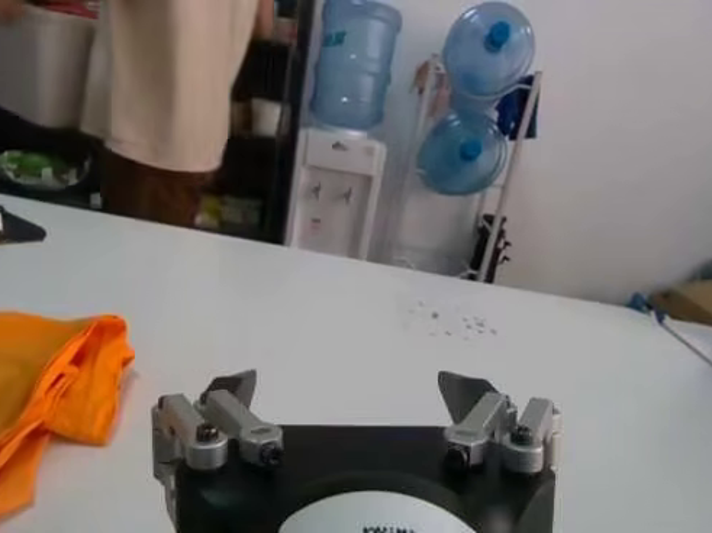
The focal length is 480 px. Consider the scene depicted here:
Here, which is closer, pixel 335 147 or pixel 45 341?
pixel 45 341

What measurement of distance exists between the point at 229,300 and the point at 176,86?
49.9cm

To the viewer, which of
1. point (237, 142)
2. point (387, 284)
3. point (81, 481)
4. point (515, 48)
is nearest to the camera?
point (81, 481)

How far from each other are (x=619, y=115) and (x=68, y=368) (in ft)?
6.86

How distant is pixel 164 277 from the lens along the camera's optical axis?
542mm

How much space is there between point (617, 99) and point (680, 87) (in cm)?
22.6

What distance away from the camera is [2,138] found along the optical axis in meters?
1.90

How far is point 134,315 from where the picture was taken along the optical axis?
452 mm

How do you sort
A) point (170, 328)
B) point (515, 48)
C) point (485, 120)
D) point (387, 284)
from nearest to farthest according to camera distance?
point (170, 328) → point (387, 284) → point (515, 48) → point (485, 120)

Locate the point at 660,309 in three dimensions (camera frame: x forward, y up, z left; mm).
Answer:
(1989, -173, -1229)

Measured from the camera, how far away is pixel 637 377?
52.9cm

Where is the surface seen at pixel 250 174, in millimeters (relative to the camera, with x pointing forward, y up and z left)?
(1934, 378, 438)

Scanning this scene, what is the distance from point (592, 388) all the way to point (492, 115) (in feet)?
4.46

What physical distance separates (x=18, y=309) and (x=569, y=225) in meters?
2.03

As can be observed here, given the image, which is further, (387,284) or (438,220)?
(438,220)

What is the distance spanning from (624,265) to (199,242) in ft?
6.49

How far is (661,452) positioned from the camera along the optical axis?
409 millimetres

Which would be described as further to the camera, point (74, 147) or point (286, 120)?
point (74, 147)

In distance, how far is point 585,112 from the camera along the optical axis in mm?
1882

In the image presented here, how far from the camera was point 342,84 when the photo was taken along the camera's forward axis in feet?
5.17

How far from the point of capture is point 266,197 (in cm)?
194.3

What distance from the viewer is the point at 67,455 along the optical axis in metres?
0.28

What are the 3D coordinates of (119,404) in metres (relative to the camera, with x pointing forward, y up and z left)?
(0.332, -0.100, 0.171)
